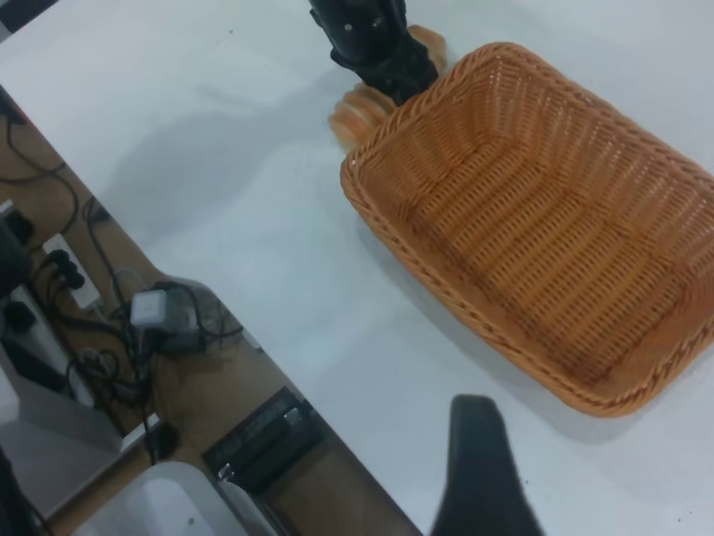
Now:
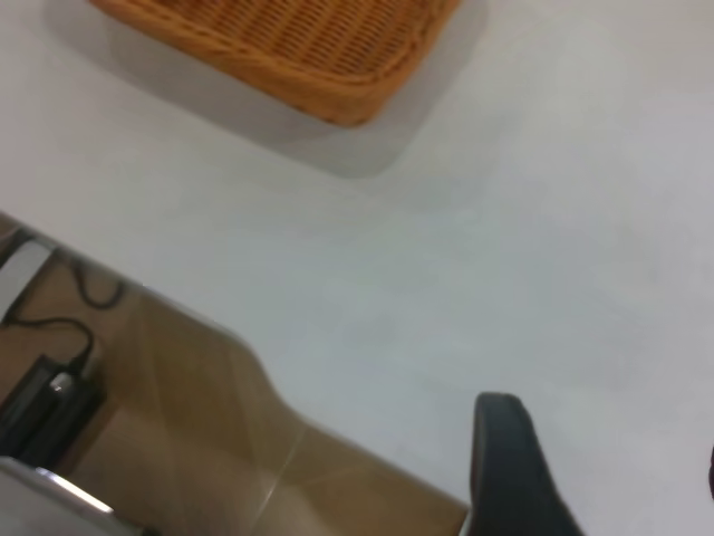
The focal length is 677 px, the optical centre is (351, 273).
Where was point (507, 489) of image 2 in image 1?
on the gripper
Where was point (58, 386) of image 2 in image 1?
[290, 419]
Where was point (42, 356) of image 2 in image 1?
[285, 388]
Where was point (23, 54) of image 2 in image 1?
[337, 252]
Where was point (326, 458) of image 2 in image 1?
out of view
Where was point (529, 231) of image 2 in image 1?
out of view
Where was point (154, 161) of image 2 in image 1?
[411, 372]
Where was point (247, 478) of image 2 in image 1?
out of view
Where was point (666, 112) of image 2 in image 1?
out of view
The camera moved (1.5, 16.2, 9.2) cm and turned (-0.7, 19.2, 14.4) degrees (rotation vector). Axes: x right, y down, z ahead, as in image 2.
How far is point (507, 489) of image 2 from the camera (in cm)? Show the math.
In image 1: it moves with the camera, so can't triangulate
Estimated depth ≈ 9.2 cm
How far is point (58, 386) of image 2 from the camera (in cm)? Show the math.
In image 1: (290, 419)
Lens distortion: small
Without the rotation = (290, 419) rotated by (0.7, -19.2, -14.4) degrees = (90, 463)
Parallax in y = 463 − 386 = 77 px
Pixels from centre = 463 − 273 = 190 px
Depth = (focal length × move down − pixels from centre × move ahead) ÷ parallax = (677 × 16.2 − 190 × 9.2) ÷ 77 = (10967.4 − 1748) ÷ 77 = 9219.4 ÷ 77 = 119.7 cm
